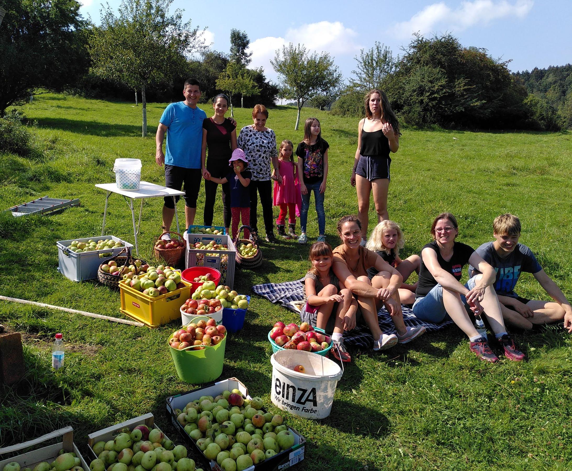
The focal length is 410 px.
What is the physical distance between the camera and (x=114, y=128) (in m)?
20.8

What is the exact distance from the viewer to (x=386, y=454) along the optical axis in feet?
9.66

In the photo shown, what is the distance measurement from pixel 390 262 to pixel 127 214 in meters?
6.03

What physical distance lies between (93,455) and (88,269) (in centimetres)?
328

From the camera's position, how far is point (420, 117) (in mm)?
27641

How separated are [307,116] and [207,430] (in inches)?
1126

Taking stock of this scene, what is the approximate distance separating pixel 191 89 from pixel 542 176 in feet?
42.2

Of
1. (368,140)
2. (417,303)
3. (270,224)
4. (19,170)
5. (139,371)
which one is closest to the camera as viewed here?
(139,371)

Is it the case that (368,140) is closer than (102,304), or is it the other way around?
(102,304)

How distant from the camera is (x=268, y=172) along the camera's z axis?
711 cm

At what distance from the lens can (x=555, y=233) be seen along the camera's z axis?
27.9 ft

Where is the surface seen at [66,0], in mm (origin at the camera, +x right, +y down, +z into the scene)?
(-12492, -13354, 23188)

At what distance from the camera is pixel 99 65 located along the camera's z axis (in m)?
20.7

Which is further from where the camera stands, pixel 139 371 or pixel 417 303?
pixel 417 303

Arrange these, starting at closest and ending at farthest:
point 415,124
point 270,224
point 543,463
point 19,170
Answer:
point 543,463 < point 270,224 < point 19,170 < point 415,124

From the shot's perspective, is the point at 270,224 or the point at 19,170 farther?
the point at 19,170

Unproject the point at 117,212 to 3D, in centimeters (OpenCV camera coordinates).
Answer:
(-369, -50, 895)

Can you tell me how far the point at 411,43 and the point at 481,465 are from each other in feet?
122

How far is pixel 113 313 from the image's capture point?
15.5 feet

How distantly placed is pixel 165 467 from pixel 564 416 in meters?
3.16

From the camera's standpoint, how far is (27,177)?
10.6m

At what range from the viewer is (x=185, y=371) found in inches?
139

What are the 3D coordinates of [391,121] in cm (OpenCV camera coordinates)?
(154, -168, 599)
